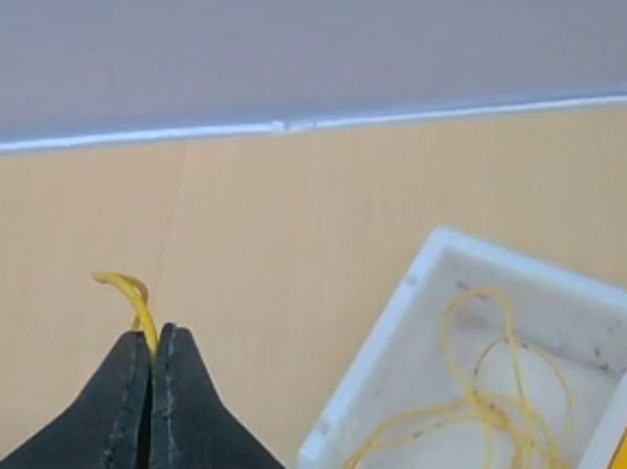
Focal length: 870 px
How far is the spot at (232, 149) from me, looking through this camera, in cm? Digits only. 62.4
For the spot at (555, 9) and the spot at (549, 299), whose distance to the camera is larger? spot at (555, 9)
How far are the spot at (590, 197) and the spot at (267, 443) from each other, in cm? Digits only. 24.2
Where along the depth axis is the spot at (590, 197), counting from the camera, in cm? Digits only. 54.3
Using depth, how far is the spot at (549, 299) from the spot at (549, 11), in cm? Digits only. 18.9
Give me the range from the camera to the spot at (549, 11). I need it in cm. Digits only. 53.2
